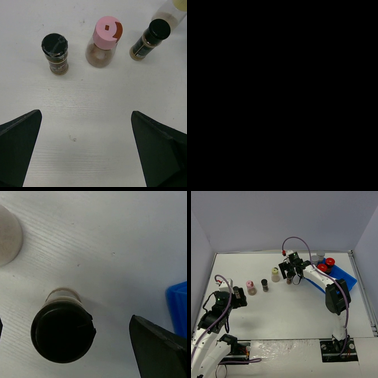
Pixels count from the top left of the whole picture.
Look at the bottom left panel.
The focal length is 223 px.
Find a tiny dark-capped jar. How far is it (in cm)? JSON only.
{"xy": [63, 334], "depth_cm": 13.9}
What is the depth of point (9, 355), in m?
0.248
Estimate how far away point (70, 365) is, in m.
0.249
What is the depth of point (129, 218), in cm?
23.3
